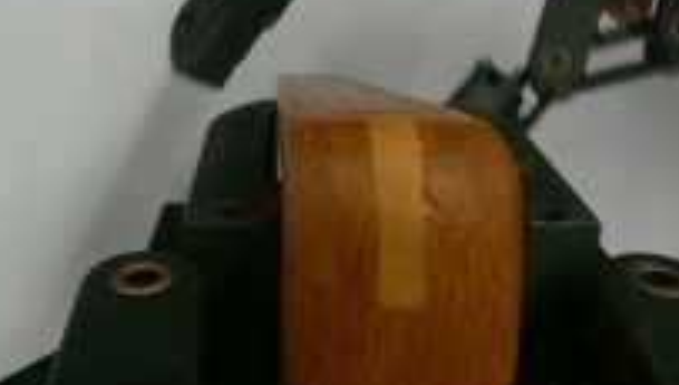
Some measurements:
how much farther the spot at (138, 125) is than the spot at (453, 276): 228 mm
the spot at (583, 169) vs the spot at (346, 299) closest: The spot at (346, 299)
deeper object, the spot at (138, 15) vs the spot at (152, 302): The spot at (138, 15)
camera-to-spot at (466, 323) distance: 73 mm
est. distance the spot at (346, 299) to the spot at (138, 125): 247 mm
